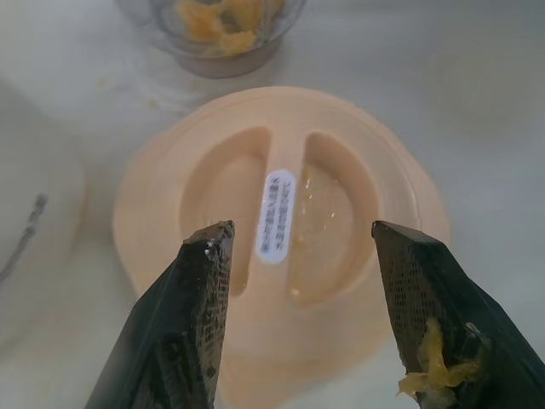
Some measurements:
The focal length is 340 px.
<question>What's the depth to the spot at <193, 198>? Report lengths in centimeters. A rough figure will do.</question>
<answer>14 centimeters</answer>
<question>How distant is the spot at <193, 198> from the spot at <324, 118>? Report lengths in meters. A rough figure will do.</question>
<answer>0.06 meters</answer>
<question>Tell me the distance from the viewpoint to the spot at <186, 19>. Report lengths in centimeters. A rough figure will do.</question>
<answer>18 centimeters</answer>
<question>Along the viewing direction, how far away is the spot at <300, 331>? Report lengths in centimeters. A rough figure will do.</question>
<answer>11 centimeters</answer>
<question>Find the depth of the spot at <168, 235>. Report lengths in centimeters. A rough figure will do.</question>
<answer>12 centimeters</answer>
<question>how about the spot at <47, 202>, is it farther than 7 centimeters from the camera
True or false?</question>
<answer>true</answer>
